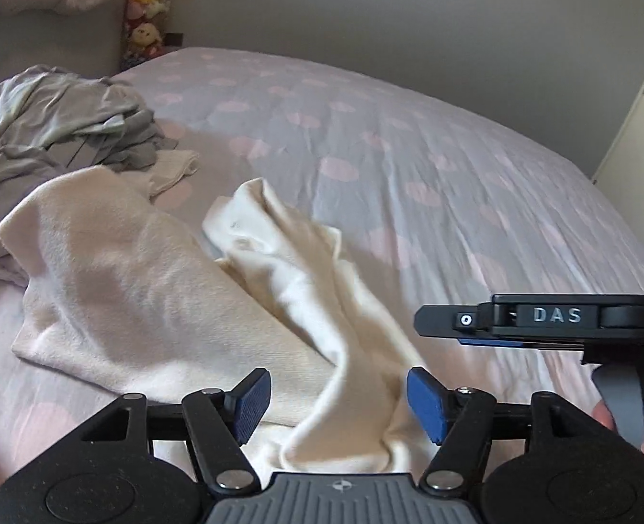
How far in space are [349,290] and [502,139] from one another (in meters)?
1.043

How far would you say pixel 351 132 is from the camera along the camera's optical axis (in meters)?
0.692

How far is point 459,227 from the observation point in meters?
0.514

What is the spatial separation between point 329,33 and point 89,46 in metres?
1.321

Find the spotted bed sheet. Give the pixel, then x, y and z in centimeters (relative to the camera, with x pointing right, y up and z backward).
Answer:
(411,137), at (20.2, 28.8, -76.7)

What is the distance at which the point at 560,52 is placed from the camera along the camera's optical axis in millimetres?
1519

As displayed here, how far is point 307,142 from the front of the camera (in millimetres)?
600

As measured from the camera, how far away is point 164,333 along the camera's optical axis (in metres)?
0.235

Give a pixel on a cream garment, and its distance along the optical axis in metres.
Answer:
[114, 296], 0.224 metres

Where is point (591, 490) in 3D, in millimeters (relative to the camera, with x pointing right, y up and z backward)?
(50, -42, -41)

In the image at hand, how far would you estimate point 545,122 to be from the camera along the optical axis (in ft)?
6.000

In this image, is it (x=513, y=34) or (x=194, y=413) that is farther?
(x=513, y=34)

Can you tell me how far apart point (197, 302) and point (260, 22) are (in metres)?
2.027

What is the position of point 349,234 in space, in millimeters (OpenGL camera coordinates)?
(33, 34, -433)

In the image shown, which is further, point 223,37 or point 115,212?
point 223,37

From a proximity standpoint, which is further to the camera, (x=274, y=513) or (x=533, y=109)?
(x=533, y=109)

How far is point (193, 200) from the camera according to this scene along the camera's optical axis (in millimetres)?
420

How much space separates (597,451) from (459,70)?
2169 mm

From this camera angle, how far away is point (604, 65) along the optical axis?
1.473 m
